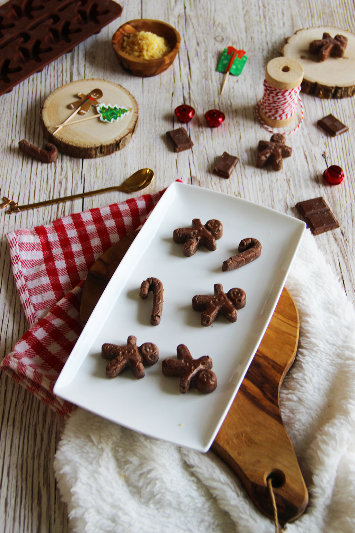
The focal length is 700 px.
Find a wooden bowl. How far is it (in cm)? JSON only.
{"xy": [146, 63], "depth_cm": 71.5}
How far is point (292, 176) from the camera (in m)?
0.682
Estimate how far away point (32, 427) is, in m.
0.542
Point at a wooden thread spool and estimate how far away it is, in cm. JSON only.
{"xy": [281, 82], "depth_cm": 64.7}
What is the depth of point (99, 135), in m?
0.674
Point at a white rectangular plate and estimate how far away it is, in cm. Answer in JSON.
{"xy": [180, 316], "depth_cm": 53.7}
